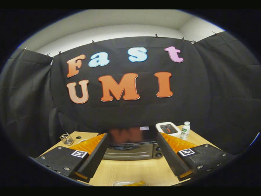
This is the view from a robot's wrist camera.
Under 13 cm from the camera, the wooden table at column 133, row 170? -> Nope
Under 200 cm from the camera, point column 56, row 73? -> Yep
Under 160 cm from the camera, point column 95, row 131? -> Yep
